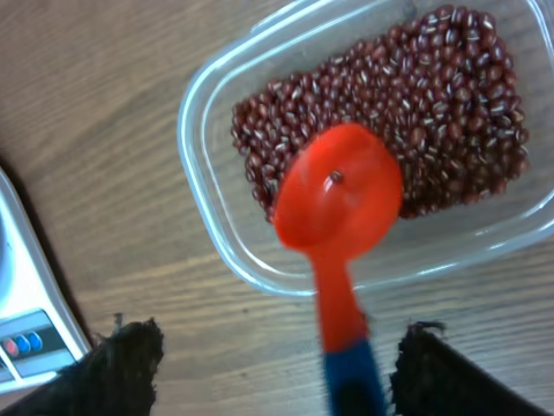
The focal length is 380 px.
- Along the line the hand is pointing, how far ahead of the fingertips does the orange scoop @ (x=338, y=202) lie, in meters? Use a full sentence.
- The fingertips would come level with the orange scoop @ (x=338, y=202) after a forward move of 0.067 meters.
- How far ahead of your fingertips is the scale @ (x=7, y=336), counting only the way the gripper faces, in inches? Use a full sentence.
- The fingertips would come level with the scale @ (x=7, y=336) after a forward move of 6.2 inches.
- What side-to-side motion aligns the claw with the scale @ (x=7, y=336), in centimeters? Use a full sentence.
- The sideways correction needed to align the end effector with the scale @ (x=7, y=336) is 22.6 centimeters left.
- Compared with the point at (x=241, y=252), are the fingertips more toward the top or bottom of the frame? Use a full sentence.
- The fingertips are closer to the bottom edge than the point at (x=241, y=252).
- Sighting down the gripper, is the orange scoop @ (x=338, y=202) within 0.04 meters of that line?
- Yes.
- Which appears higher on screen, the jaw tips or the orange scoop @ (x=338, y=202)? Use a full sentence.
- In the photo, the orange scoop @ (x=338, y=202) appears higher than the jaw tips.
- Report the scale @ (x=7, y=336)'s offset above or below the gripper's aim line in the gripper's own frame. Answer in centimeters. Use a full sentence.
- The up/down offset of the scale @ (x=7, y=336) from the tool axis, in the tool frame, is 15.2 centimeters down.
